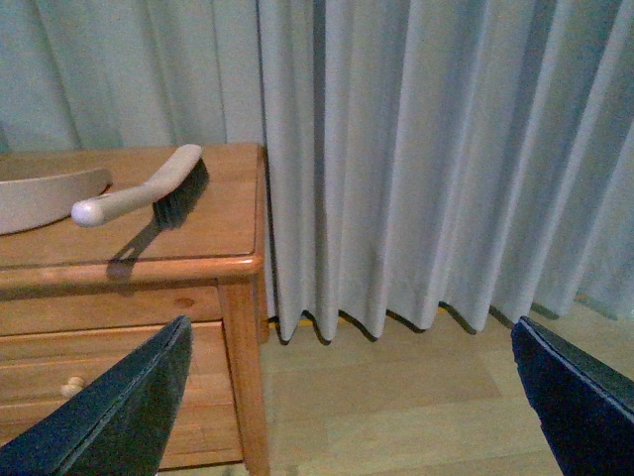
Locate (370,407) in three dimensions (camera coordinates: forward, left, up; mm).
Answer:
(863, -118, -361)

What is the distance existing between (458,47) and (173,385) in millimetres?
796

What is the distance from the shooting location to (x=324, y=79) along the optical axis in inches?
27.55

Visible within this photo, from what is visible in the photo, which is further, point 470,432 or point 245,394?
point 470,432

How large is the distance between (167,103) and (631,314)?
128.6 centimetres

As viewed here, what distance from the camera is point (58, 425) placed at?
6.5cm

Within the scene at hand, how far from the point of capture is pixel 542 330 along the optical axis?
0.091m

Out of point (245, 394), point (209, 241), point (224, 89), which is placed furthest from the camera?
point (224, 89)

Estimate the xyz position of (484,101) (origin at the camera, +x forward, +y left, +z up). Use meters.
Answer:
(0.795, -0.340, 0.286)

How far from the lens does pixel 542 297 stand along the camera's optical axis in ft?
3.754

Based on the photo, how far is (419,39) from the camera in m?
0.663

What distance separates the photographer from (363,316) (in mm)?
1061

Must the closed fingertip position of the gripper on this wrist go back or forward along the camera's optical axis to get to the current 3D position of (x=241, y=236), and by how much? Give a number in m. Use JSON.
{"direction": "forward", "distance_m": 0.348}

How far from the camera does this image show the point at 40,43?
2.146 ft

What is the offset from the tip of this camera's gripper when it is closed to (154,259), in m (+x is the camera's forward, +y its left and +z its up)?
(0.308, 0.177, 0.005)

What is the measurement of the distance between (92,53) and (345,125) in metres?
0.463

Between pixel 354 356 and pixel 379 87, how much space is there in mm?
640

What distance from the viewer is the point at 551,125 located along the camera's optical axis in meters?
0.834

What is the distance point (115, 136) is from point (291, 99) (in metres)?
0.351

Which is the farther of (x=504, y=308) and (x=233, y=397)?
(x=504, y=308)

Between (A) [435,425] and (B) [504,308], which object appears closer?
(A) [435,425]

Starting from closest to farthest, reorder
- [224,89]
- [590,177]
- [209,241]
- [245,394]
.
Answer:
[209,241] → [245,394] → [224,89] → [590,177]

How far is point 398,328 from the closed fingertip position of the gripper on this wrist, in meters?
1.035

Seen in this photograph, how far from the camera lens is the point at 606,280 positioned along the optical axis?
112.3 centimetres

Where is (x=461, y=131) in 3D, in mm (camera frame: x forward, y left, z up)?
(765, -280, 216)

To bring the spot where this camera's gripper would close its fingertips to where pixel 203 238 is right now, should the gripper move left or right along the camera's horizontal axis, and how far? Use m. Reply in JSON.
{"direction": "left", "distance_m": 0.136}
